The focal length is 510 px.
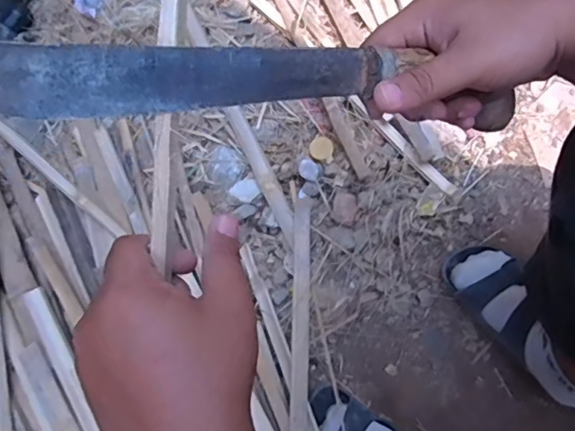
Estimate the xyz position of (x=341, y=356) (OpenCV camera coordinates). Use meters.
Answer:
(0.078, 0.202, 0.723)

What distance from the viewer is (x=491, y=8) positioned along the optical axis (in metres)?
0.29

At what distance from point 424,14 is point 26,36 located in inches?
32.06

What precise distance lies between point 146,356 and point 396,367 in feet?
1.73

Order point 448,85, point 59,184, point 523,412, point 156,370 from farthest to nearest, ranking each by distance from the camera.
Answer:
point 59,184, point 523,412, point 448,85, point 156,370

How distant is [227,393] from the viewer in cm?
24.9

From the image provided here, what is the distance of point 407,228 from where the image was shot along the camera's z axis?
2.392ft

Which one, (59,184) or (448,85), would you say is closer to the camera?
(448,85)

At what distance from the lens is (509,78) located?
0.29 m

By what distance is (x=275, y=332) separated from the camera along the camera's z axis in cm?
70.8

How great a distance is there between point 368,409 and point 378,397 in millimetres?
24

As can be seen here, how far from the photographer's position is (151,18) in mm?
877

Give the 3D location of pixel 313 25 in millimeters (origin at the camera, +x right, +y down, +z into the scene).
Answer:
(43, -315, 832)

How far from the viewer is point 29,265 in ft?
2.42

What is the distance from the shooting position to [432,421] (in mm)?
676

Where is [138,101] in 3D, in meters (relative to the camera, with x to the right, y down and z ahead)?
(-0.077, -0.059, 0.269)

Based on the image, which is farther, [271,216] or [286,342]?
[271,216]

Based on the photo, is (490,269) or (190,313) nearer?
(190,313)

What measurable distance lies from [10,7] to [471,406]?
982 mm

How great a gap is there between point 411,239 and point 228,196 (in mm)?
287

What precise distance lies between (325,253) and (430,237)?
15.7cm

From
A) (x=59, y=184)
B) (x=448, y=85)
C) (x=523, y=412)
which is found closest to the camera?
(x=448, y=85)

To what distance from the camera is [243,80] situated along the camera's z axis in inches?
11.25
